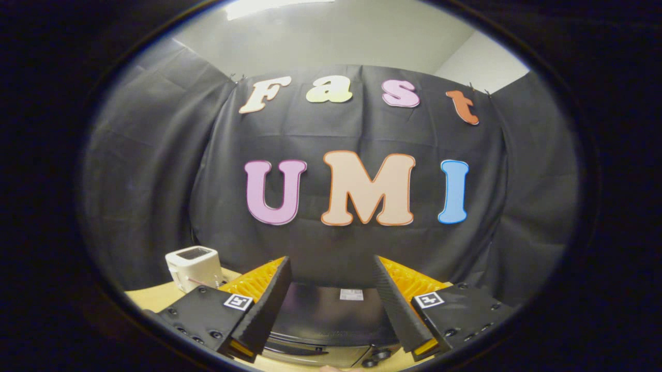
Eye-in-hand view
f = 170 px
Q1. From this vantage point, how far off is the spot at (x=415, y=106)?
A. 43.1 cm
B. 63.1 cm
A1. B.

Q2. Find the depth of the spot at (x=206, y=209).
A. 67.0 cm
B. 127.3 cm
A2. A.

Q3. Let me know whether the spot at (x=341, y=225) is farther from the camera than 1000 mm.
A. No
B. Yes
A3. A.

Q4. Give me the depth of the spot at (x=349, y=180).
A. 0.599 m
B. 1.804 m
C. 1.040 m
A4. A.

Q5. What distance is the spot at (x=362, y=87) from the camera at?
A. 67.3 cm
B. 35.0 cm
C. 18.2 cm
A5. A.

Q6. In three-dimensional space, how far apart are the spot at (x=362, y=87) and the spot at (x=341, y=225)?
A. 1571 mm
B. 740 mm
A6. B.

